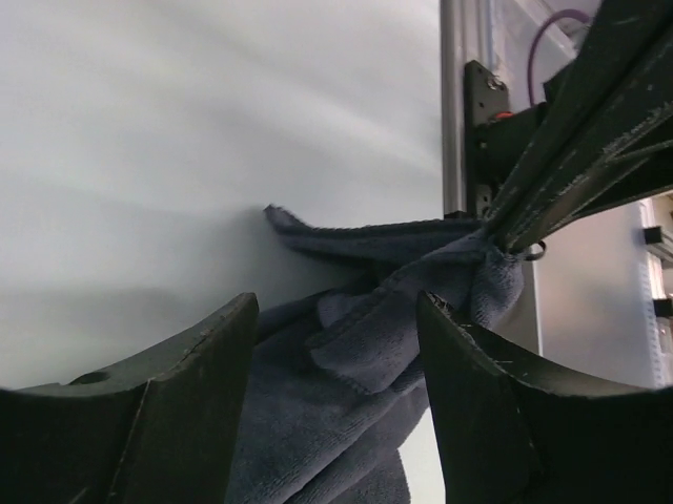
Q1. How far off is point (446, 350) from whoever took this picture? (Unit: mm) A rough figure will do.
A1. 114

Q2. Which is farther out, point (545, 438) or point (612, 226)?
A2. point (612, 226)

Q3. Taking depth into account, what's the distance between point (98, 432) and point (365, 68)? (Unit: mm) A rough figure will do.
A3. 332

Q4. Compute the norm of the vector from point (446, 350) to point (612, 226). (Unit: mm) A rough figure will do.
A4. 643

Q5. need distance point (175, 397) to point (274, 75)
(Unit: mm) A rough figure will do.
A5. 242

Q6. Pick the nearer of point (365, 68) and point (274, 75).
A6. point (274, 75)

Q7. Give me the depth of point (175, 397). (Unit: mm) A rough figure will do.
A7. 79

